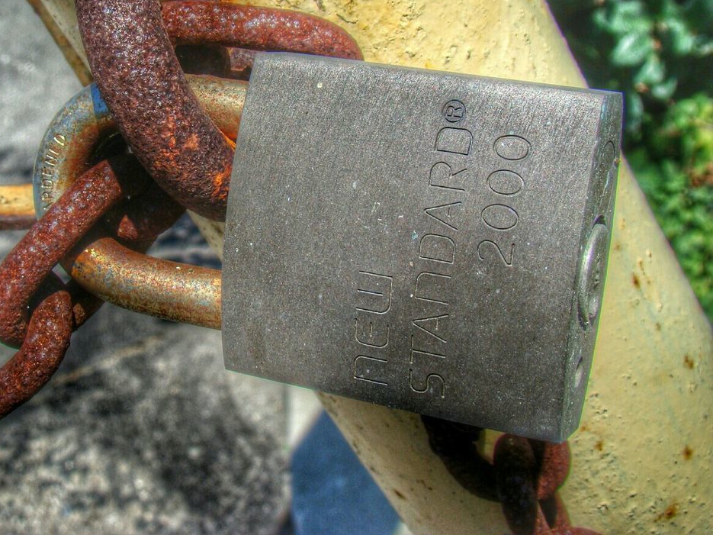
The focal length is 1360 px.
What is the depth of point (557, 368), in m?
0.18
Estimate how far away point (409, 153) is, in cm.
18.6
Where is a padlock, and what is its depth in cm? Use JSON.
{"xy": [420, 239], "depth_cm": 18.4}
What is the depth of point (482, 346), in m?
0.18
